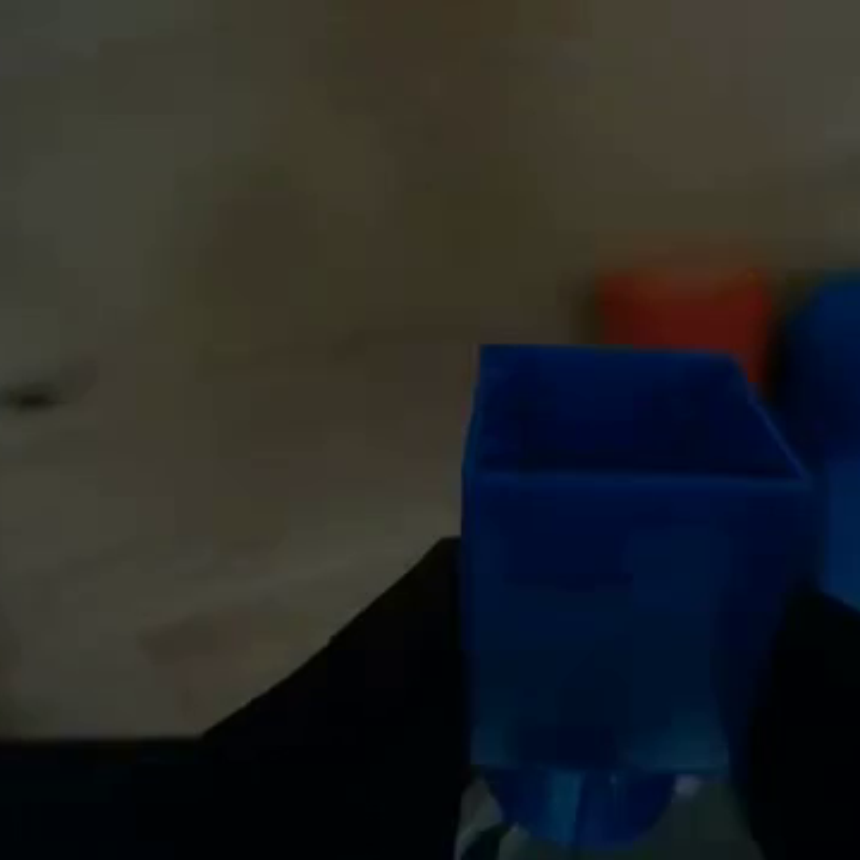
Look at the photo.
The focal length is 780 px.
how wide is the chunky blue plastic brick at column 639, row 541, more than 0.019 m? Reply YES or NO.

YES

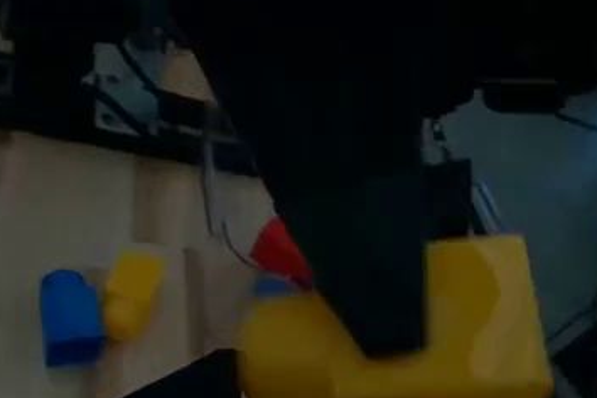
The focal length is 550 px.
how wide is the chunky yellow plastic block at column 135, row 277, more than 0.019 m? Reply YES or NO.

YES

